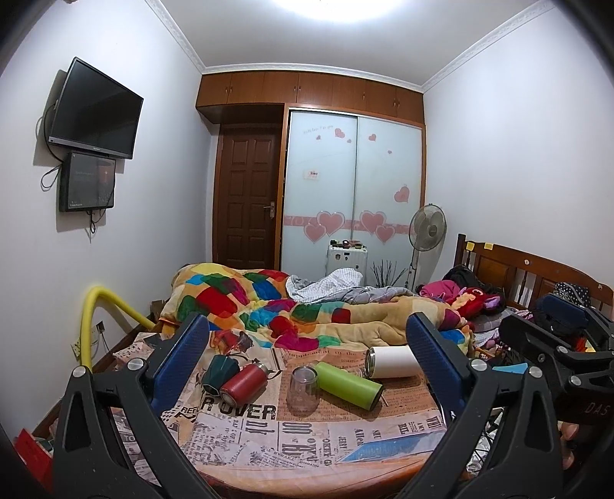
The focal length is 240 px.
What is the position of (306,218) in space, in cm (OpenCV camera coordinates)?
(-1.5, -29.6, 236.9)

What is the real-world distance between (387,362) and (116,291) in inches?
62.20

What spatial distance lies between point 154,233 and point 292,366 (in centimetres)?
164.6

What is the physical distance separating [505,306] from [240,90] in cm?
297.1

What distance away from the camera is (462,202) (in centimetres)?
165.7

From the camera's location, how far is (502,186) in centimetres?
115.2

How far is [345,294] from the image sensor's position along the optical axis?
3.565ft

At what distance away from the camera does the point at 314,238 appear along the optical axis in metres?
2.400

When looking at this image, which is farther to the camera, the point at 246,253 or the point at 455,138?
the point at 246,253

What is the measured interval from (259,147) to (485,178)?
100.33 inches

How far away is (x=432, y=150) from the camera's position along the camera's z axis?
2.123 meters

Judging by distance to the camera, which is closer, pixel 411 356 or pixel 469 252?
pixel 411 356

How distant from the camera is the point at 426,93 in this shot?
2.027m

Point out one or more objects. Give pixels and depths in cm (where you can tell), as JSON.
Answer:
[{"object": "newspaper-print tablecloth", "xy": [269, 434], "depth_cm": 34.7}, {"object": "clear glass cup", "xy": [303, 389]}, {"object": "white tumbler", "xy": [392, 362], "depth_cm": 48.8}, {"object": "dark green mug", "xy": [220, 372], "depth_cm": 44.3}, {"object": "red bottle", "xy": [244, 384], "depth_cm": 42.7}, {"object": "green bottle", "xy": [348, 384], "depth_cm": 43.8}]

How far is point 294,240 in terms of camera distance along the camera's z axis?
239.7 cm

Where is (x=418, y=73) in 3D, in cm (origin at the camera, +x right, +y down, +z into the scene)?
(118.5, -186.2, 180.9)

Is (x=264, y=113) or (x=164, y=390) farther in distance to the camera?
(x=264, y=113)

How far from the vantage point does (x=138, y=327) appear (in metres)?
1.347
